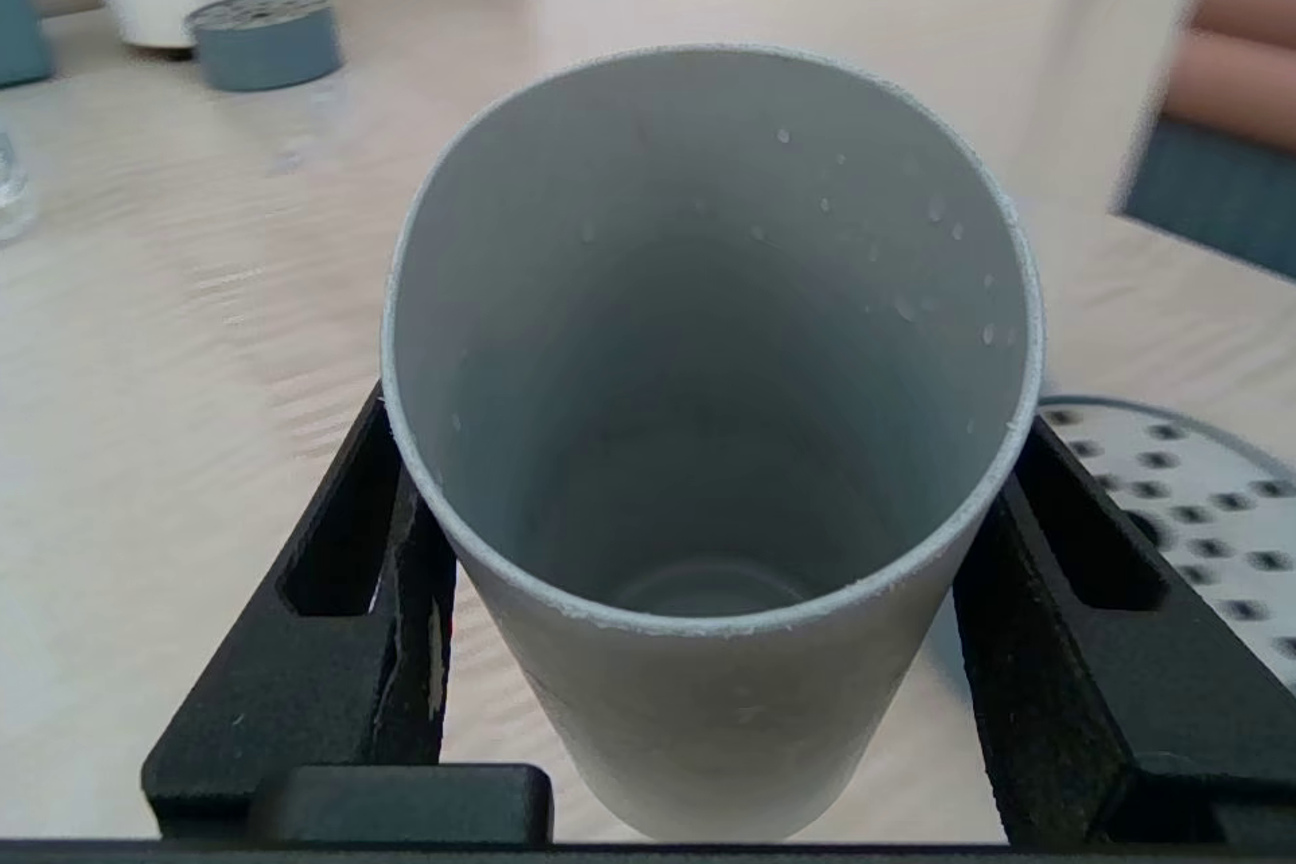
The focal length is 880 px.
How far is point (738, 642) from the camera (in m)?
0.071
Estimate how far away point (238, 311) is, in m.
0.477
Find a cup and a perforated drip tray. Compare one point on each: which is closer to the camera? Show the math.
Cup: pixel (713, 310), depth ~ 13.3 cm
Perforated drip tray: pixel (1234, 518), depth ~ 27.3 cm
Depths: 13.3 < 27.3
Closer to the camera: cup
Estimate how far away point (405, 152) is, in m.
0.633
